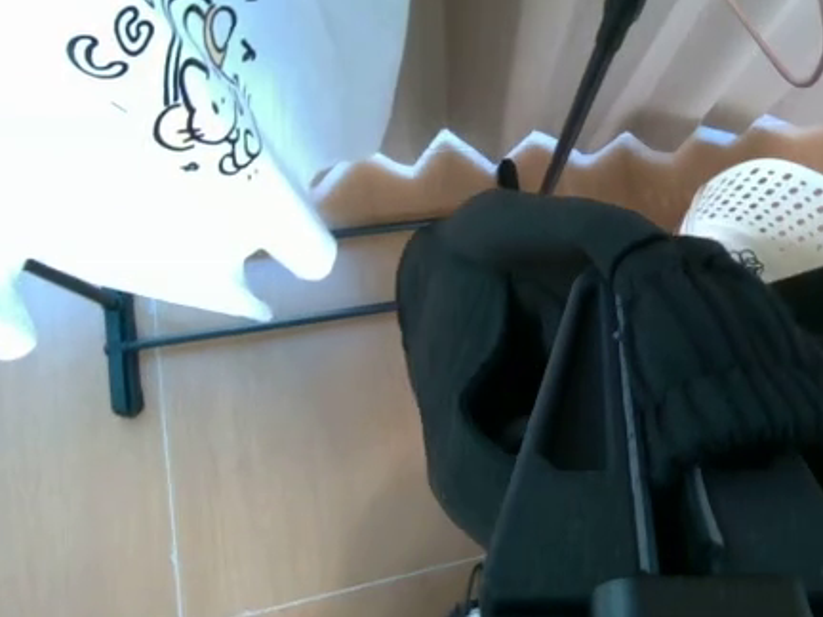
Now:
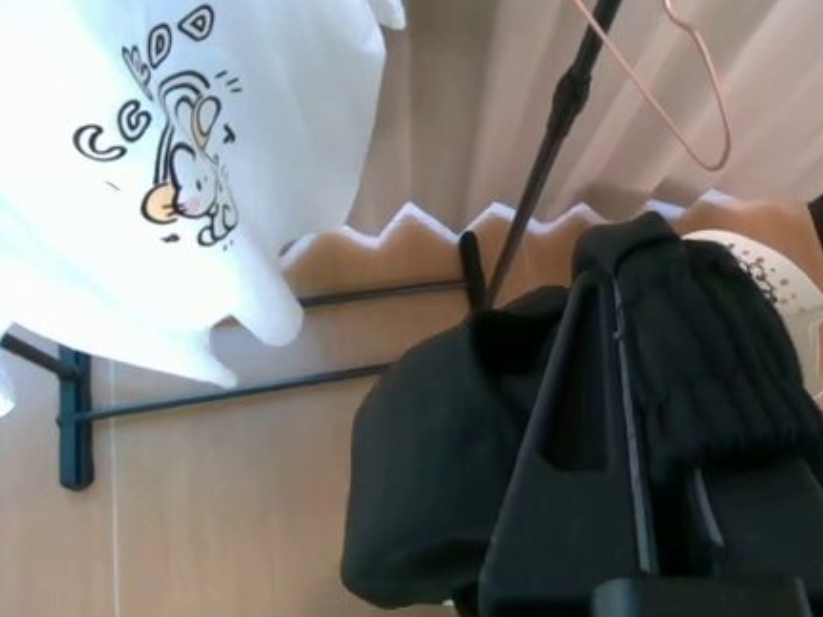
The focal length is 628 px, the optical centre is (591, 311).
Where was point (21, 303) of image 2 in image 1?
[33, 238]
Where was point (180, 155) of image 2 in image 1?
[190, 73]
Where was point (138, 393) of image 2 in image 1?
[180, 323]
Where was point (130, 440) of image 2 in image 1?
[176, 369]
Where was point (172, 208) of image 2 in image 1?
[188, 133]
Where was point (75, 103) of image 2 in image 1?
[62, 9]
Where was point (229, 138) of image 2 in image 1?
[248, 55]
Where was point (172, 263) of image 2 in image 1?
[192, 194]
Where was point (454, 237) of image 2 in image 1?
[492, 166]
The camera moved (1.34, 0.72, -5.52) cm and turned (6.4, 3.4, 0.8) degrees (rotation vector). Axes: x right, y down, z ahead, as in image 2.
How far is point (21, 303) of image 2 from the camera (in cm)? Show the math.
In image 1: (33, 238)
Lens distortion: small
With the camera's turn undone = (33, 238) rotated by (-6.4, -3.4, -0.8) degrees = (-34, 315)
Shift in x = -34 - 21 = -55 px
Pixels from centre = -34 - 591 = -625 px
Depth = (focal length * move right - pixels from centre * move ahead) / shift = (628 * 1.34 - (-625) * (-5.52)) / (-55) = (841.52 - 3450) / (-55) = -2608.48 / (-55) = 47.4 cm
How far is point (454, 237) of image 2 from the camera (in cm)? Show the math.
In image 1: (492, 166)
Lens distortion: small
With the camera's turn undone = (492, 166) rotated by (-6.4, -3.4, -0.8) degrees = (454, 239)
Shift in y = 239 - 237 = 2 px, too small to triangulate
Depth by eye: about 144.7 cm
